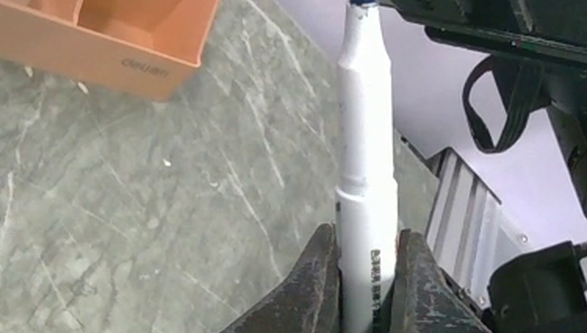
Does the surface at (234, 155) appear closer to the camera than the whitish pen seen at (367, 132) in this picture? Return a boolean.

false

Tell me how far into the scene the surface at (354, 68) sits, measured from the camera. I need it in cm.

9.5

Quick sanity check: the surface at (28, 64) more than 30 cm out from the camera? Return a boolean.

true

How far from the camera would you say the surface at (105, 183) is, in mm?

412

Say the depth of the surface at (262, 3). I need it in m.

0.634

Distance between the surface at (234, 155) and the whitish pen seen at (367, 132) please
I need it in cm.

40.4

